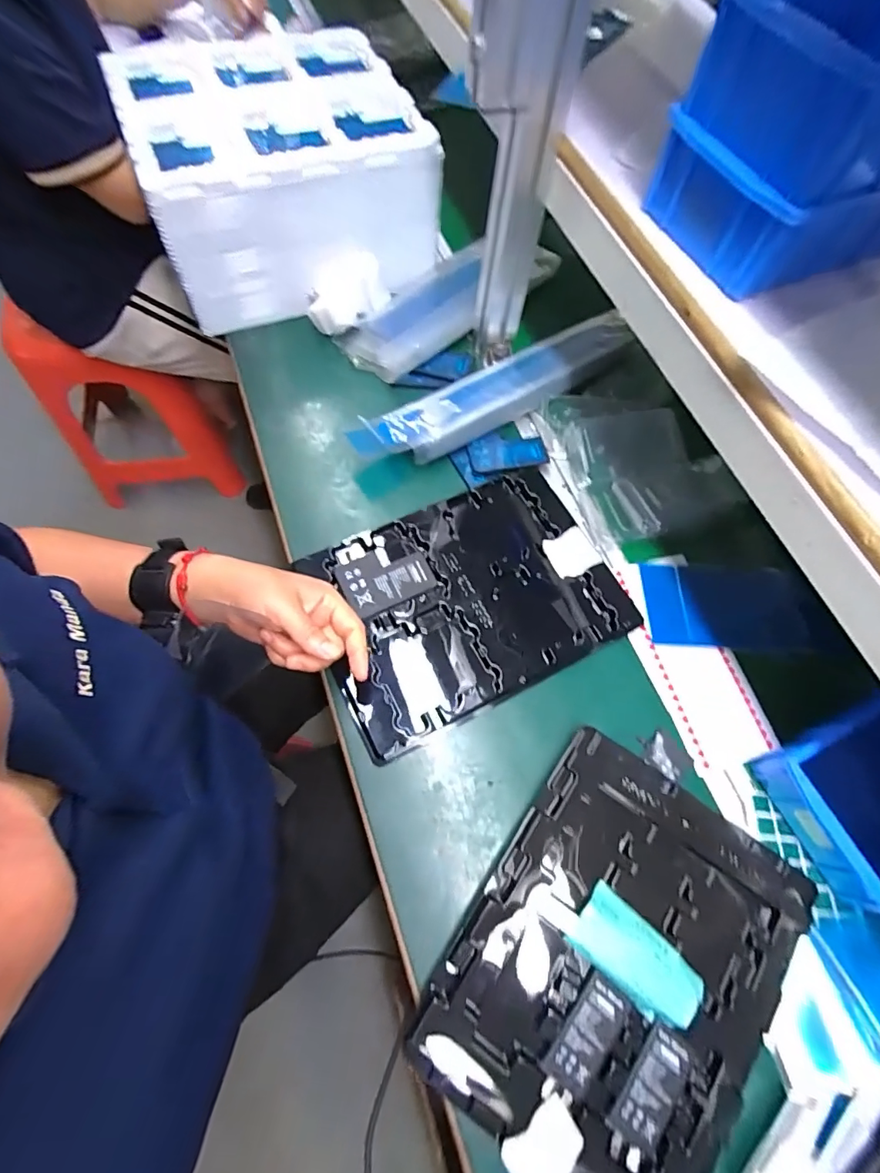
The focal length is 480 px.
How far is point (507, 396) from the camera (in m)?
0.55
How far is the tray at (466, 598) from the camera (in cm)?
47.8
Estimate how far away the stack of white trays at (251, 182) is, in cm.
60.7
